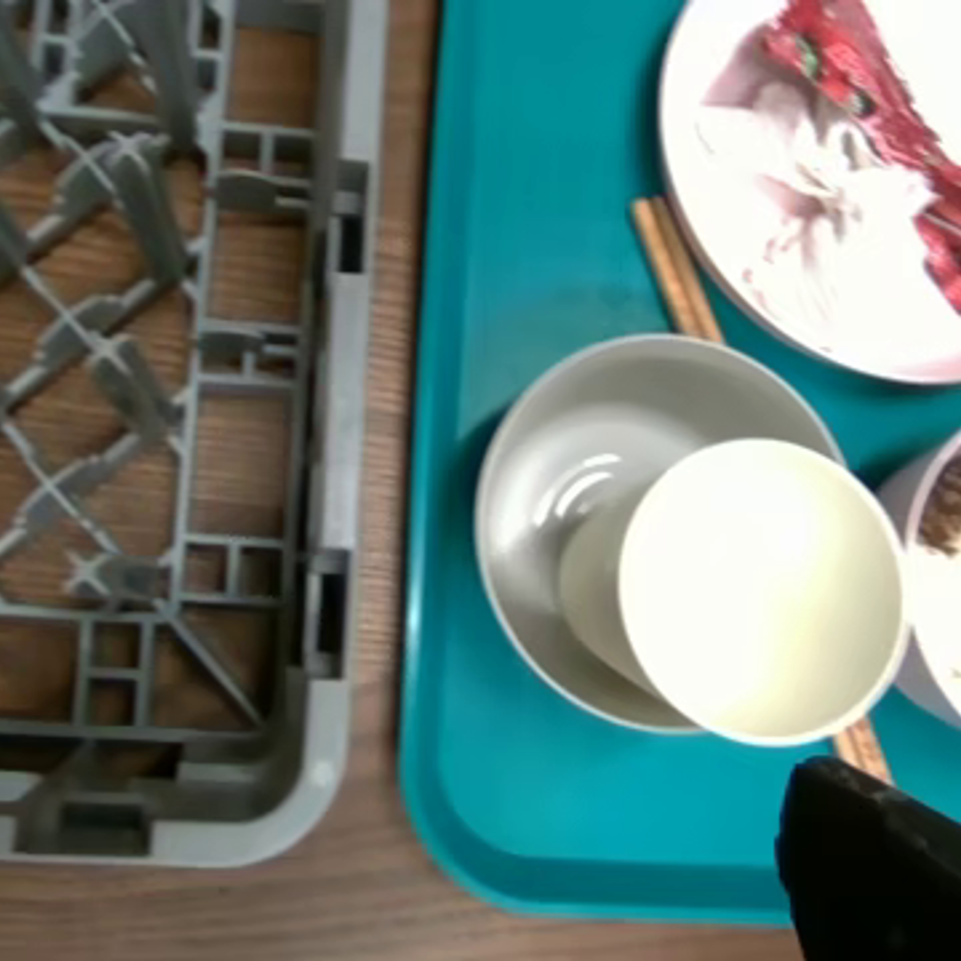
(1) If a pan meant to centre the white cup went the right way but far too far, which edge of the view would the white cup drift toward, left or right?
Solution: left
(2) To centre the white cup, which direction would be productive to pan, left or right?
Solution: right
